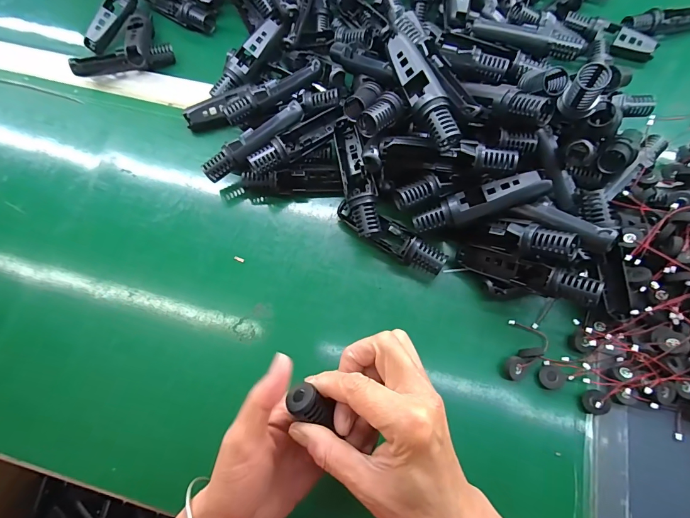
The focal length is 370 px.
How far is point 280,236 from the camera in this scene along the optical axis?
40.0 cm

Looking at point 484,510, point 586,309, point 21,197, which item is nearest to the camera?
point 484,510

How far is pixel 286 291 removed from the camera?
0.377 m

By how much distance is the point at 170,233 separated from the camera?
0.400 m

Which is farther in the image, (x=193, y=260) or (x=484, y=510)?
(x=193, y=260)

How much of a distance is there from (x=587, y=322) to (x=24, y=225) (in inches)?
23.61

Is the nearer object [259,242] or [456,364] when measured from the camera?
[456,364]

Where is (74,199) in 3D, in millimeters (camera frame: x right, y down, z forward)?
(-305, -67, 411)

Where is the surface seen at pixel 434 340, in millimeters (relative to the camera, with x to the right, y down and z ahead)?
(87, 80, 361)

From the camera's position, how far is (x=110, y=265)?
0.389 metres

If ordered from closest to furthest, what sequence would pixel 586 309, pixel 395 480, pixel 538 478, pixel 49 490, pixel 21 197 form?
1. pixel 395 480
2. pixel 538 478
3. pixel 586 309
4. pixel 21 197
5. pixel 49 490

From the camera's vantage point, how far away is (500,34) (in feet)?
1.434

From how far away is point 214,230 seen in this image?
40.3cm

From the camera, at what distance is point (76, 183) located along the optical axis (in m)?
0.418

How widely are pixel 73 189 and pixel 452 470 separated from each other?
46.8cm

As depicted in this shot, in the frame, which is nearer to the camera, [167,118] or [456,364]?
[456,364]

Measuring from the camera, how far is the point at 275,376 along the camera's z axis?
0.769 feet

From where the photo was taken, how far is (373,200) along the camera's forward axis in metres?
0.359

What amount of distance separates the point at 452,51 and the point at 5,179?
522 mm

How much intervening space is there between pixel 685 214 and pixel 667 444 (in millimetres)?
204

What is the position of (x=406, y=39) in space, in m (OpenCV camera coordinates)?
(0.056, -0.199, 0.335)

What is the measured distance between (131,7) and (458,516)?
2.217 feet

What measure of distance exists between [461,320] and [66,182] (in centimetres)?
46.4
